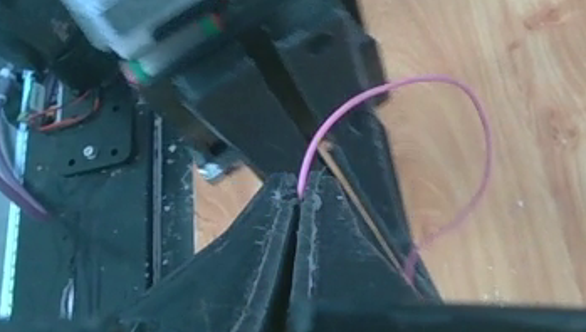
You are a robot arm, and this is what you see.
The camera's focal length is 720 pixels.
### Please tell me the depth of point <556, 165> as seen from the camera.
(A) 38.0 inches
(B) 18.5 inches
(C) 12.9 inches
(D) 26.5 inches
B

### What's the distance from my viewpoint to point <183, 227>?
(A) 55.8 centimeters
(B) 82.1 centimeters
A

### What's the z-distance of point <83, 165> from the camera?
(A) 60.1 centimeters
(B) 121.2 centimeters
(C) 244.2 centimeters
A

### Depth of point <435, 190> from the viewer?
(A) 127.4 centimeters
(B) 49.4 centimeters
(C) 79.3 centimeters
B

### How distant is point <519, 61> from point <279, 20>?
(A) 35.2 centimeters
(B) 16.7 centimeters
A

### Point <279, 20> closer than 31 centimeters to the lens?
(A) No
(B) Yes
B

